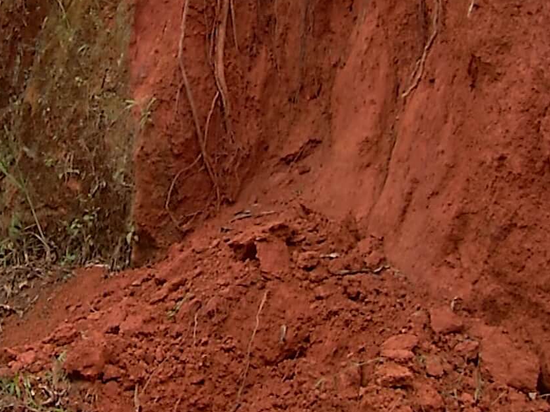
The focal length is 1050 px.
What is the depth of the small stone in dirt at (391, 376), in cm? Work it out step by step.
Edge pixels: (374, 372), (414, 377)
Actual size ≈ 13.9 cm
Size in pixels = √((414 - 374)² + (377 - 372)²) = 40 px
Distance from the camera = focal length · actual size / size in pixels = 1050 · 13.9 / 40 = 364.9 cm
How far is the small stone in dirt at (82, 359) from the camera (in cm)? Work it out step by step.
Edge pixels: (61, 359), (108, 359)
Actual size ≈ 19.0 cm
Size in pixels = 108 - 61 = 47 px
Distance from the camera = focal length · actual size / size in pixels = 1050 · 19.0 / 47 = 424.5 cm
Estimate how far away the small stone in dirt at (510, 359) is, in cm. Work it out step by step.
Edge pixels: (479, 342), (539, 381)
Actual size ≈ 24.4 cm
Size in pixels = √((539 - 479)² + (381 - 342)²) = 72 px
Distance from the camera = focal length · actual size / size in pixels = 1050 · 24.4 / 72 = 355.8 cm
